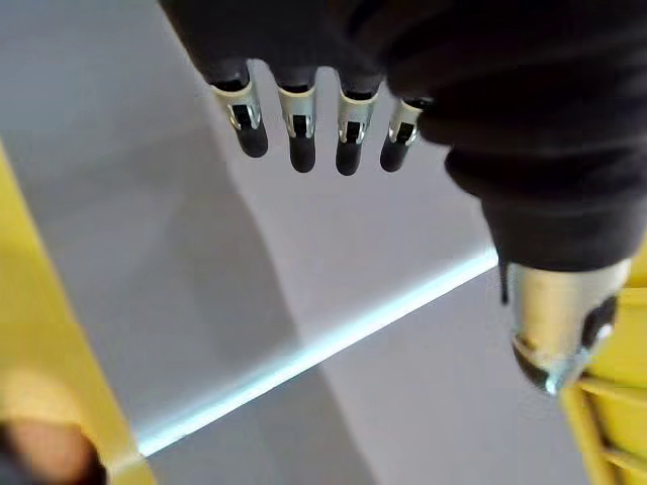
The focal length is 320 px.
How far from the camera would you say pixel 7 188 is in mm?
301

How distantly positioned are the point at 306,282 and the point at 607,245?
1.985ft

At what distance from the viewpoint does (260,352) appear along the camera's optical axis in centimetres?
67.0

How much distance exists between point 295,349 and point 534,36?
658 mm

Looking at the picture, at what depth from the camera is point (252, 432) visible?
0.647 meters

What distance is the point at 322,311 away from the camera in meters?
0.706

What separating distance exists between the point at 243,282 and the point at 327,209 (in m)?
0.253

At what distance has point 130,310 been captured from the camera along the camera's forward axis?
64.4 cm

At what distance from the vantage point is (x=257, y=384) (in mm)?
663

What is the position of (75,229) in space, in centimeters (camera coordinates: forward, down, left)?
(65.1, -6.4, 52.3)

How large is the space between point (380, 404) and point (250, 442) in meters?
0.285

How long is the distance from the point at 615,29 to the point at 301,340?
2.175ft

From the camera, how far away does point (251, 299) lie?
683mm

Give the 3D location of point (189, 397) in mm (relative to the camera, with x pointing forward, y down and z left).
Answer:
(637, 275, 282)

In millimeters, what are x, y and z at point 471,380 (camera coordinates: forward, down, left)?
(744, 282, -333)

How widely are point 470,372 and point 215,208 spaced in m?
0.698

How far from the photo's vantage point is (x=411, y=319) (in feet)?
2.431

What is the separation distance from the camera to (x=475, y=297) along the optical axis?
773 mm
